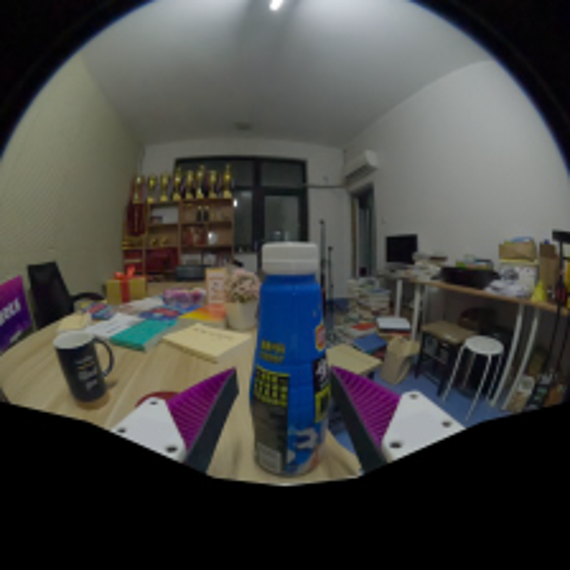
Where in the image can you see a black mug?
(85, 362)

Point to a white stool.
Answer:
(484, 344)

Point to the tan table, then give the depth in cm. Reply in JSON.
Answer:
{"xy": [159, 365], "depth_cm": 36.0}

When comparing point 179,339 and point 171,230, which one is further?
point 171,230

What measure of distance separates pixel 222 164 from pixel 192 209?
98.4cm

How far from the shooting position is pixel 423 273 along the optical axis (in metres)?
1.59

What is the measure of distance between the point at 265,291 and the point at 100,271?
3.10m

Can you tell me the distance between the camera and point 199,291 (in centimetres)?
95.0

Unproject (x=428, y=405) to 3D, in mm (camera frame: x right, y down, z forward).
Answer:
(65, 56, 74)

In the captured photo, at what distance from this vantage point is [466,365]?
1.18 meters

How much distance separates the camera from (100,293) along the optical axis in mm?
2099

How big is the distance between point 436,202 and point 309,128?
2.38 meters

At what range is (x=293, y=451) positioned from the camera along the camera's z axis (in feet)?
0.44

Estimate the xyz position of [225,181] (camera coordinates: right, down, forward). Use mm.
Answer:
(-936, -1556, 3062)

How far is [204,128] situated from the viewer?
2691 mm

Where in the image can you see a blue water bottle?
(291, 357)

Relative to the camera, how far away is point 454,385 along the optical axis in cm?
122.5

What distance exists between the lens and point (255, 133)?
3.11 metres

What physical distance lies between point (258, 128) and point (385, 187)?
86.22 inches

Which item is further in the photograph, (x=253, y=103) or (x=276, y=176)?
(x=276, y=176)
